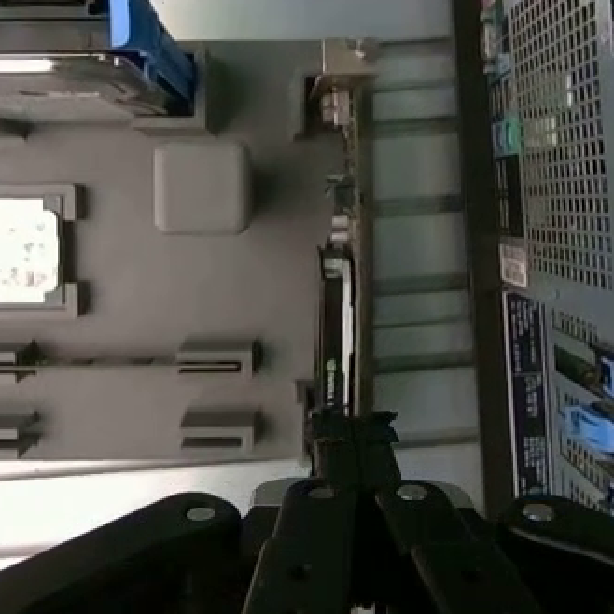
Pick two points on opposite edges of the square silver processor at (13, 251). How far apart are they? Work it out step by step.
True size ≈ 5.1 cm
Edge pixels: (12, 199), (15, 305)
Size in the image = √((15 - 12)² + (305 - 199)²) = 106 px
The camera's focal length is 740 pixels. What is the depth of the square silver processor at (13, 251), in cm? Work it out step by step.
Depth = focal length · true size / size in the image = 740 · 5.1 / 106 = 35.6 cm
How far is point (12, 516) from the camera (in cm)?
37.6
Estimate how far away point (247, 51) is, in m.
0.36
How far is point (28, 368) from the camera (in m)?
0.34
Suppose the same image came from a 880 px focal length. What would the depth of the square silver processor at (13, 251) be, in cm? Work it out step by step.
Depth = focal length · true size / size in the image = 880 · 5.1 / 106 = 42.3 cm
